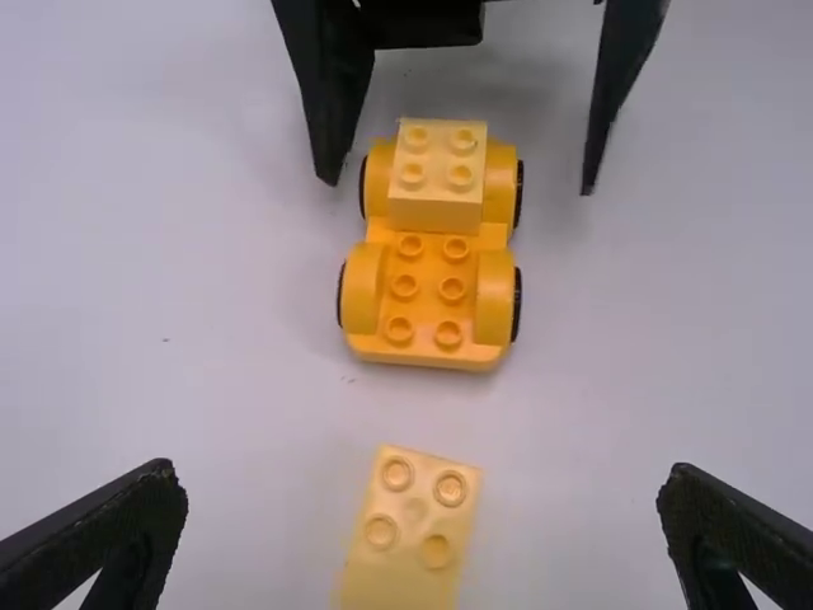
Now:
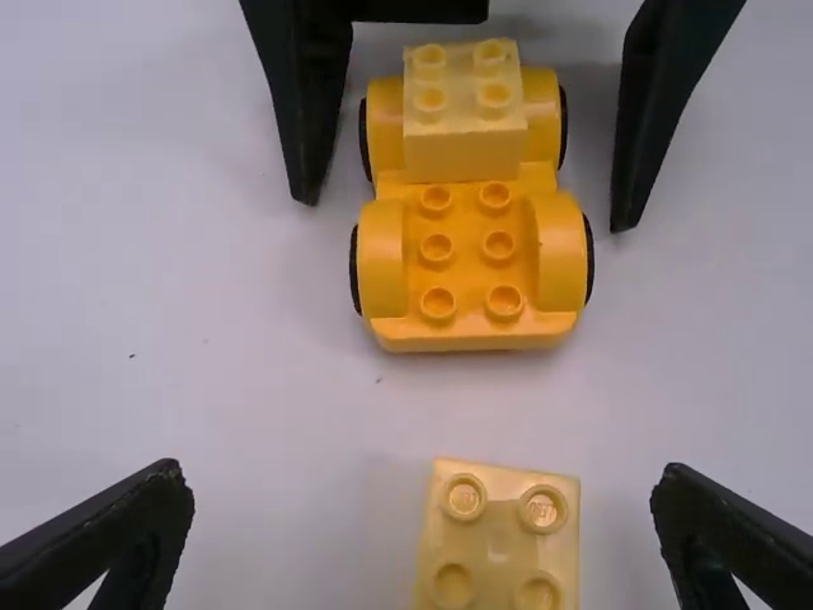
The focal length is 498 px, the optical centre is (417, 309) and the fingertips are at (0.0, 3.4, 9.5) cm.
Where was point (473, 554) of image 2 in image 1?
[397, 515]
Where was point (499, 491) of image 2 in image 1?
[421, 471]
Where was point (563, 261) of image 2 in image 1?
[494, 308]
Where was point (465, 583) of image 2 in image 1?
[388, 537]
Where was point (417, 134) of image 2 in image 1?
[398, 197]
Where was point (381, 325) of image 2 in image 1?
[355, 340]
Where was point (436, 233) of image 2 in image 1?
[405, 273]
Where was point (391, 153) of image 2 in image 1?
[381, 202]
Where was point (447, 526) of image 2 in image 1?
[381, 493]
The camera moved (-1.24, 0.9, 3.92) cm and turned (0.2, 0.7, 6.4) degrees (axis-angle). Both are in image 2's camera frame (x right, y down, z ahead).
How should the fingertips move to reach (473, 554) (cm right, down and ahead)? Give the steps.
Same point in image 1: (397, 515)
Lens distortion: small
With the camera's turn undone = (397, 515) rotated by (-0.2, -0.7, -6.4) degrees = (414, 518)
Shift in x = 414 - 473 = -59 px
Pixels from centre = 414 - 417 = -3 px
Depth = (focal length · move right - pixels from centre · move ahead) / shift = (498 · (-1.24) - (-3) · 3.92) / (-59) = (-617.52 - (-11.76)) / (-59) = -605.76 / (-59) = 10.3 cm
Right of the camera = (x - centre x) · depth / focal length = (473 - 417) · 10.3 / 498 = 1.2 cm
Down from the camera = (y - centre y) · depth / focal length = (554 - 309) · 10.3 / 498 = 5.1 cm
From the fingertips = (right, down, depth) - fingertips = (1.2, 5.1, 10.3) - (0.0, 3.4, 9.5) = (1.2, 1.7, 0.8) cm
Would closing now pinch that exact spot? no
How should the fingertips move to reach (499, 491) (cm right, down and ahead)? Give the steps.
Same point in image 1: (421, 471)
Lens distortion: small
With the camera's turn undone = (421, 471) rotated by (-0.2, -0.7, -6.4) degrees = (433, 472)
Shift in x = 433 - 499 = -66 px
Pixels from centre = 433 - 417 = 16 px
Depth = (focal length · move right - pixels from centre · move ahead) / shift = (498 · (-1.24) - 16 · 3.92) / (-66) = (-617.52 - 62.72) / (-66) = -680.24 / (-66) = 10.3 cm
Right of the camera = (x - centre x) · depth / focal length = (499 - 417) · 10.3 / 498 = 1.7 cm
Down from the camera = (y - centre y) · depth / focal length = (491 - 309) · 10.3 / 498 = 3.8 cm
From the fingertips = (right, down, depth) - fingertips = (1.7, 3.8, 10.3) - (0.0, 3.4, 9.5) = (1.7, 0.4, 0.8) cm
Would closing now pinch that exact spot? maybe
